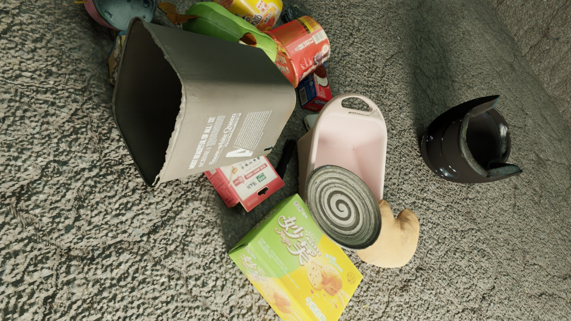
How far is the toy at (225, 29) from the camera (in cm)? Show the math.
Edge pixels: (158, 3), (276, 45)
Actual size ~ 23.9 cm
Size in pixels = sqrt((276 - 158)**2 + (45 - 3)**2) = 125 px
Focal length ~ 410 px
Distance = focal length * actual size / size in pixels = 410 * 23.9 / 125 = 78.4 cm
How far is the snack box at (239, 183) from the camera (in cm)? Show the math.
Edge pixels: (219, 196), (269, 161)
Actual size ~ 11.1 cm
Size in pixels = sqrt((269 - 219)**2 + (196 - 161)**2) = 61 px
Distance = focal length * actual size / size in pixels = 410 * 11.1 / 61 = 74.6 cm
